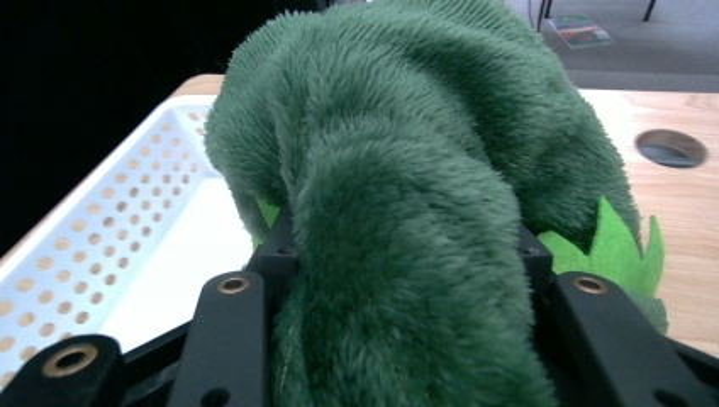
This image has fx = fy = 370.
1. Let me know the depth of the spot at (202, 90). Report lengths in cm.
approximately 47.9 cm
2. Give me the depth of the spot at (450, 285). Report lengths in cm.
approximately 6.2 cm
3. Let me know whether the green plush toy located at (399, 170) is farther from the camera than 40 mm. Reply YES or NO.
YES
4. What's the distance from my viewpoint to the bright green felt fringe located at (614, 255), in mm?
approximately 87 mm
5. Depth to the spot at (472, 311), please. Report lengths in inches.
approximately 2.4 in
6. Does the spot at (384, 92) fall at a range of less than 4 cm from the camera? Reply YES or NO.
NO
